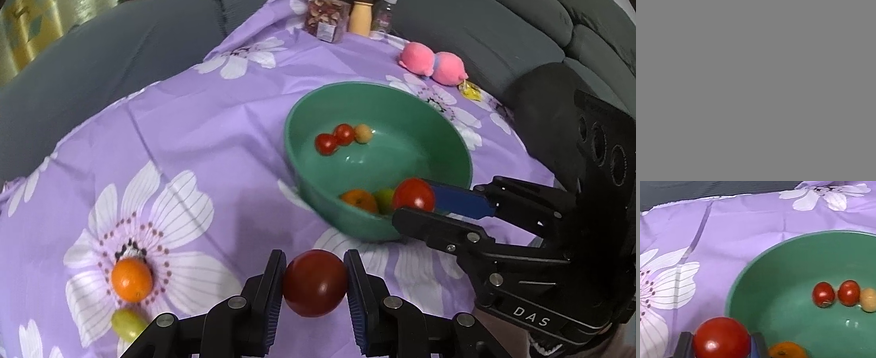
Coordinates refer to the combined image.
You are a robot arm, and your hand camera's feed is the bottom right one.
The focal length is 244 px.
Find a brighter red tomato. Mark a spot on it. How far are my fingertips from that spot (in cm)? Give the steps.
Where the fingertips would meet: at (726, 346), depth ~ 12.9 cm
Brighter red tomato: at (721, 344), depth ~ 10.6 cm
Ahead = object depth - fingertip depth = 10.6 - 12.9 = -2.3 cm
Right of the fingertips ~ -0.2 cm
Down from the fingertips ~ -0.7 cm
Straight-line distance = sqrt(ahead**2 + right**2 + down**2) = sqrt((-2.3)**2 + (-0.2)**2 + (-0.7)**2) = 2.4 cm
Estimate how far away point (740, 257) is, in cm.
37.0
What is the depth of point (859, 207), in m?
0.405
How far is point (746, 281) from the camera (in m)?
0.229
